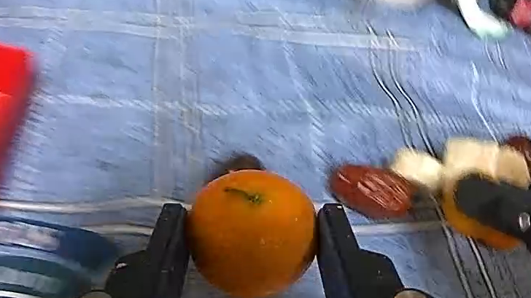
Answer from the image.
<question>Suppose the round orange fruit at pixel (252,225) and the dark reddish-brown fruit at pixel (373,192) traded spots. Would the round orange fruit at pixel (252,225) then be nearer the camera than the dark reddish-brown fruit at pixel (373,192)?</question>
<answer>no</answer>
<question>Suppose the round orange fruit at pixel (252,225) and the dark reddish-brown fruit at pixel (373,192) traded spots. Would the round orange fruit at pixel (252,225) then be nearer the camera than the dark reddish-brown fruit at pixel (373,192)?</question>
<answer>no</answer>
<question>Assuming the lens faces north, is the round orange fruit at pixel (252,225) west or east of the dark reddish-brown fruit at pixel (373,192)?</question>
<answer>west</answer>
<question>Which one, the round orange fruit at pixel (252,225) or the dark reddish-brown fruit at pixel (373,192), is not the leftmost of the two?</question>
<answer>the dark reddish-brown fruit</answer>
